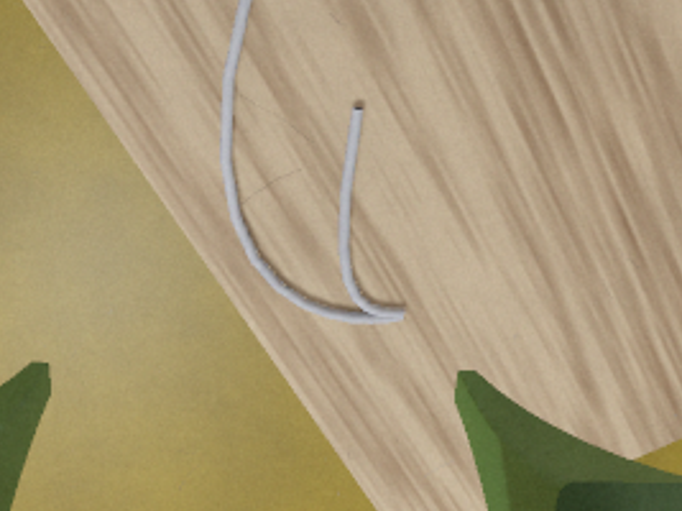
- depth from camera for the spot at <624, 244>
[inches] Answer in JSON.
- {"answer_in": 12.1}
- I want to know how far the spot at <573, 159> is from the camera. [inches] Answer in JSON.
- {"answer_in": 11.3}
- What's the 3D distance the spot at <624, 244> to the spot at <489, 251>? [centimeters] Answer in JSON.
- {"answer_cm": 5.4}
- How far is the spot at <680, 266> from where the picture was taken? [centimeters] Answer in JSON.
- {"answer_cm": 31.5}
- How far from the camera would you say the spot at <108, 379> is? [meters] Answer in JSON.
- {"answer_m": 0.313}
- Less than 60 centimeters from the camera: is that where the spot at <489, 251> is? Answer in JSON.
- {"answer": true}
